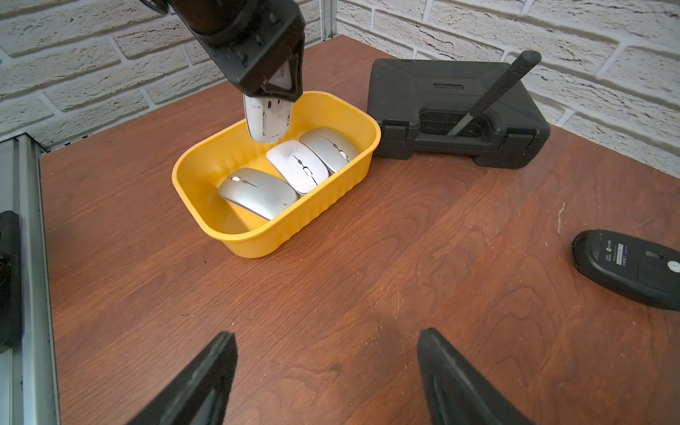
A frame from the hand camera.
[INFO] the yellow storage box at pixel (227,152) vertical displacement from gripper boresight, wrist camera: 4 mm up
[INFO] the black hard case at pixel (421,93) in-plane end effector correction: 138 mm to the right and 73 mm up
[INFO] left or right from the gripper to the yellow storage box: left
[INFO] lateral gap from the fingertips to the white mouse at pixel (301,167): 40 mm to the left
[INFO] the black hard case depth estimate: 362 mm
